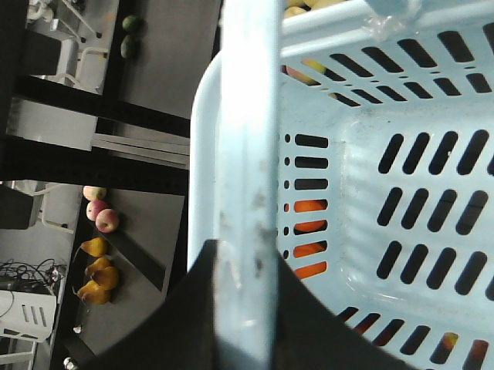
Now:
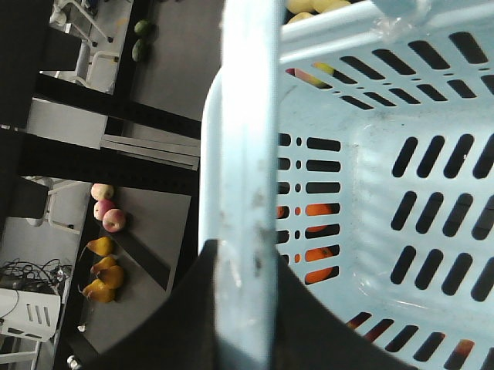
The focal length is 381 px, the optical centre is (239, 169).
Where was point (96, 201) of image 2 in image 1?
[88, 201]
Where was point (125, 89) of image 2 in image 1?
[115, 87]
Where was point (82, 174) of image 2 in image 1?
[71, 176]
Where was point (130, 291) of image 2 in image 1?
[125, 292]
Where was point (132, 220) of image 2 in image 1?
[125, 220]
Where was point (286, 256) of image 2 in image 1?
hidden
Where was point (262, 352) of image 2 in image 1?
on the gripper
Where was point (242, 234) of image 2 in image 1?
moved
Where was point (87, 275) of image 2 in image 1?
[81, 276]
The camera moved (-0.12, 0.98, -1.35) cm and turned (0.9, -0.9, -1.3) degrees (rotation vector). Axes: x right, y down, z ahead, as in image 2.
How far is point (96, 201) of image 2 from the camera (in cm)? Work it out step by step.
Match in image 1: (88, 201)
Lens distortion: small
With the camera's turn undone = (88, 201) rotated by (-0.9, 0.9, 1.3) degrees = (94, 203)
Shift in x = 94 − 96 = -2 px, too small to triangulate
Depth by eye ≈ 149.3 cm
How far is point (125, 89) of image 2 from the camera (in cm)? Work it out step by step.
Match in image 1: (115, 87)
Lens distortion: small
With the camera's turn undone = (115, 87) rotated by (-0.9, 0.9, 1.3) degrees = (124, 91)
Shift in y = 91 − 89 = 2 px, too small to triangulate
Depth by eye ≈ 153.1 cm
